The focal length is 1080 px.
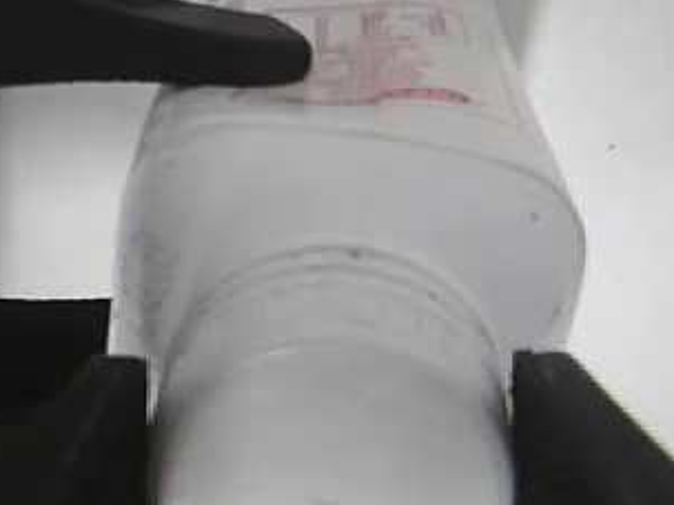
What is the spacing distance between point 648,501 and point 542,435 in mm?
17

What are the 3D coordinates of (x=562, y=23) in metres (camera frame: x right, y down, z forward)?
(0.044, -0.045, 0.212)

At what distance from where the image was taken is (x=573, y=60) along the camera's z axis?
21.6 centimetres

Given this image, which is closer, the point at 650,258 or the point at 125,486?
the point at 125,486

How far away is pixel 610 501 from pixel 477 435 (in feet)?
0.082

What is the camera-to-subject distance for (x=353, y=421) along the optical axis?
110 millimetres

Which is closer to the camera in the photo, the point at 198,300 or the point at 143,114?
the point at 198,300

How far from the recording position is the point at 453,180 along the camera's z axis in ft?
0.418

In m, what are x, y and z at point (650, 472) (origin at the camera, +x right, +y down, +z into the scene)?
(0.026, 0.018, 0.092)

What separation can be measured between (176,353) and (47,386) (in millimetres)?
59

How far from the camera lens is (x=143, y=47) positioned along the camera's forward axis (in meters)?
0.145

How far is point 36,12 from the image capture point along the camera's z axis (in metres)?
0.137

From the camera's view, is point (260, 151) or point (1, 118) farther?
point (1, 118)

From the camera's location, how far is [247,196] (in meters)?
0.126

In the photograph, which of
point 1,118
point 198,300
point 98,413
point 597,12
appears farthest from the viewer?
point 1,118

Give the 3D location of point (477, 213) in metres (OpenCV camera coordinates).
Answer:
(0.016, -0.005, 0.127)

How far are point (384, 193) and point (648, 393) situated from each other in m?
0.147

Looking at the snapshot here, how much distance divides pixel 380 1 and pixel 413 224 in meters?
0.073

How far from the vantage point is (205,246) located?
12.6 cm

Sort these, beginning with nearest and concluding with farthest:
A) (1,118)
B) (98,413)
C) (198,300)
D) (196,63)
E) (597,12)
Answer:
(98,413)
(198,300)
(196,63)
(597,12)
(1,118)

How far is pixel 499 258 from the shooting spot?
12.7cm

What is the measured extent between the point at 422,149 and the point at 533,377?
1.30 inches

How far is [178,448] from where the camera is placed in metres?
0.113
